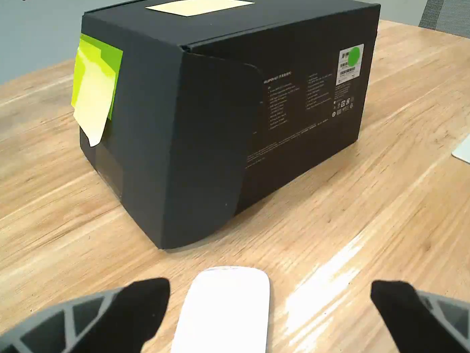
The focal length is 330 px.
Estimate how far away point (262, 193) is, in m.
0.311
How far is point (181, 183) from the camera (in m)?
0.231
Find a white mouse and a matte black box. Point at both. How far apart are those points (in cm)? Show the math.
White mouse: pixel (222, 349), depth ≈ 19.3 cm
Matte black box: pixel (217, 112), depth ≈ 21.6 cm
Offset across the image ≈ 14.9 cm
Depth offset = 21.6 - 19.3 = 2.3 cm
Straight-line distance = √(offset across the image² + depth offset²) = √(14.9² + 2.3²) = 15.1 cm
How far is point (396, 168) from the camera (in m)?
0.350
